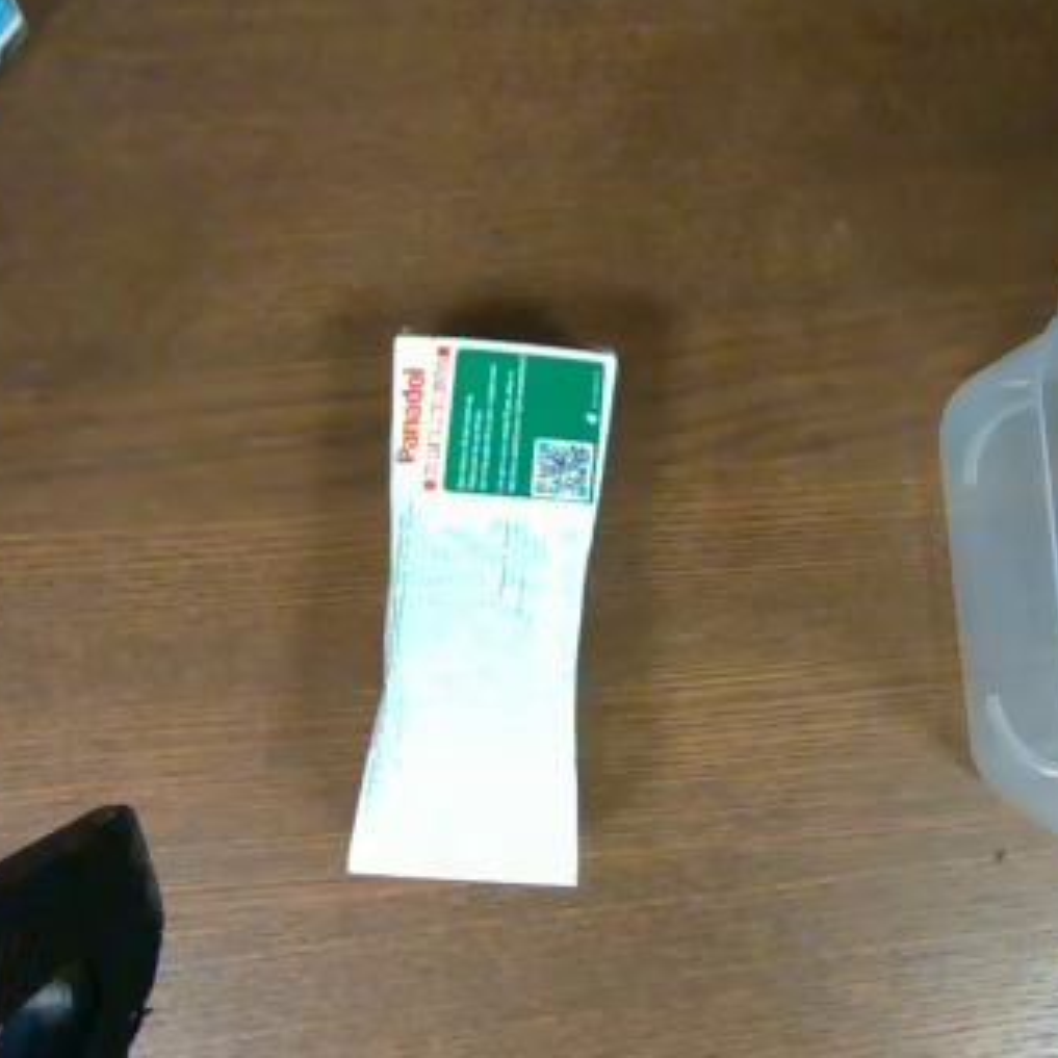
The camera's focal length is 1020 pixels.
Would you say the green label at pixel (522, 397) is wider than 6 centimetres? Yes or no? No.
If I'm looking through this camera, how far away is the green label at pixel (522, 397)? 23.1 centimetres.
